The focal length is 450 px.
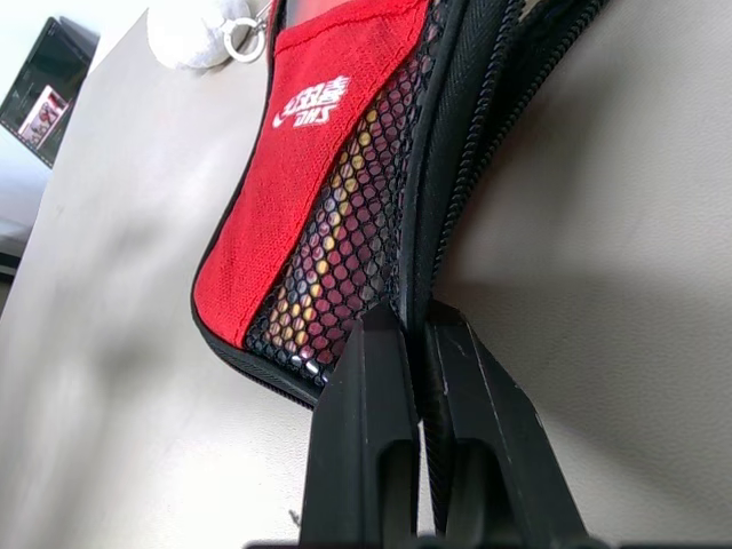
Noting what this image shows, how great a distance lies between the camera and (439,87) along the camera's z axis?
9.3 centimetres

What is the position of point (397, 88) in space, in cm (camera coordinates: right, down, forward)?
(1.0, -4.8, 11.7)

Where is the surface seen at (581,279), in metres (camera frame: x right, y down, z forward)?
(0.049, 0.001, 0.100)

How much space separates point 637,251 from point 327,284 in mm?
71

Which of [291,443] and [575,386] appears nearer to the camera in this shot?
[575,386]

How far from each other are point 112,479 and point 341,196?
208 mm

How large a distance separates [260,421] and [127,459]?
10.9cm

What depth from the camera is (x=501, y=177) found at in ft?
0.398

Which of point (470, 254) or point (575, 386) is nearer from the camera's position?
point (575, 386)

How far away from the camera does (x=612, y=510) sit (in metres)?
0.085

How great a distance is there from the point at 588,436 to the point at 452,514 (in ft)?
0.133

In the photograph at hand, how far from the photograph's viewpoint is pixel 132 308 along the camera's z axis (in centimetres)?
27.6

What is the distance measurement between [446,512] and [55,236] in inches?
20.54

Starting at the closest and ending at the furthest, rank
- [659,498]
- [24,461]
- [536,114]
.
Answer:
[659,498], [536,114], [24,461]

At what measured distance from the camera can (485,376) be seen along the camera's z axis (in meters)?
0.071

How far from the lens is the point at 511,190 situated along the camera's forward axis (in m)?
0.117

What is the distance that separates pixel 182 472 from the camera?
0.624 feet

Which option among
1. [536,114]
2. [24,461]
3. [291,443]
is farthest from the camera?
[24,461]

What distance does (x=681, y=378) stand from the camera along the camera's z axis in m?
0.084

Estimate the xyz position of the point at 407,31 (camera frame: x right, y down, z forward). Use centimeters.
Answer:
(1.3, -6.7, 12.3)

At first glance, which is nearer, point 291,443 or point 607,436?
point 607,436

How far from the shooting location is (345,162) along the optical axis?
12.1 cm

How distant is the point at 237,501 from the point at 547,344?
0.409 ft
